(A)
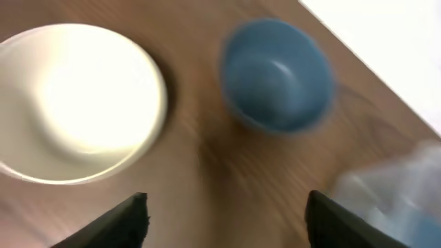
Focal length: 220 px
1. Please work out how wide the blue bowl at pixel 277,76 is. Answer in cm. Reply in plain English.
The width across the blue bowl at pixel 277,76 works out to 16.2cm.
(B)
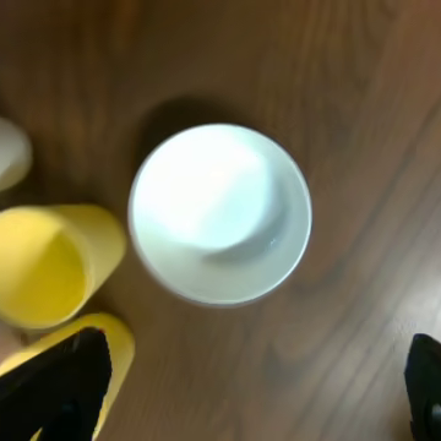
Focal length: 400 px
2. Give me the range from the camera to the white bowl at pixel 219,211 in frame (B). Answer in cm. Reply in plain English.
The distance between the lens and the white bowl at pixel 219,211 in frame (B) is 29.9cm.
